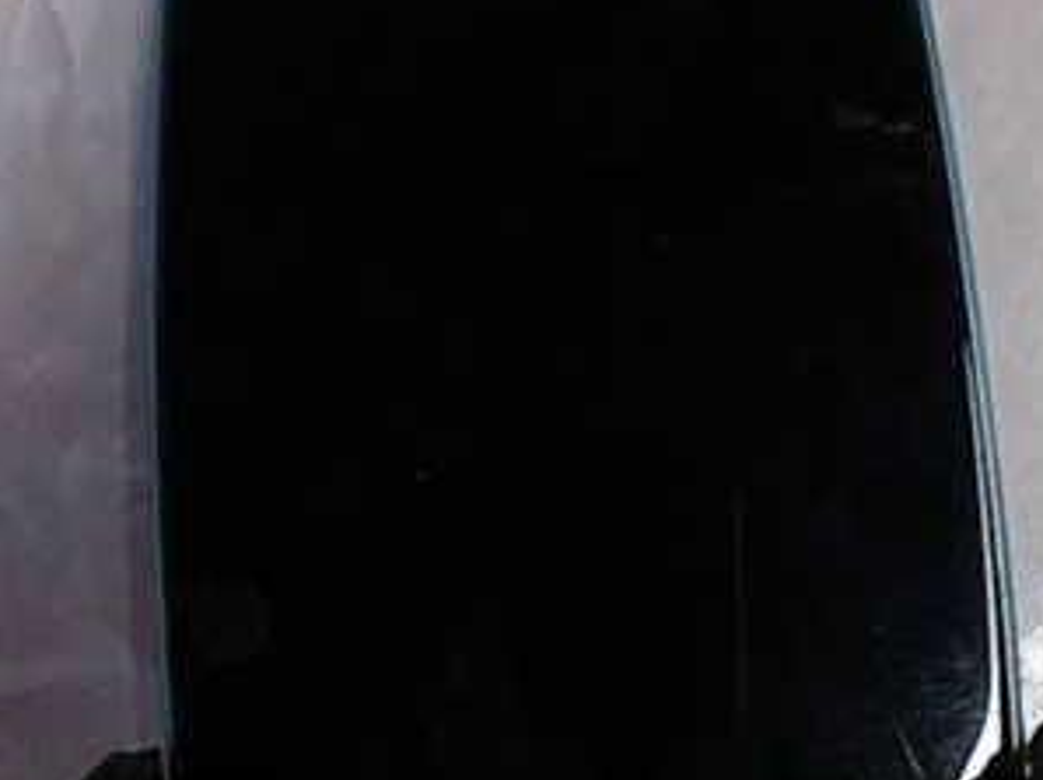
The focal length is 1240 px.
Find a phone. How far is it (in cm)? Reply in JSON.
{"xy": [589, 641], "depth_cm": 9.5}
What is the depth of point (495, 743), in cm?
9.3
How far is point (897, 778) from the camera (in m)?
0.091
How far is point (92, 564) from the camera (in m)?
0.110
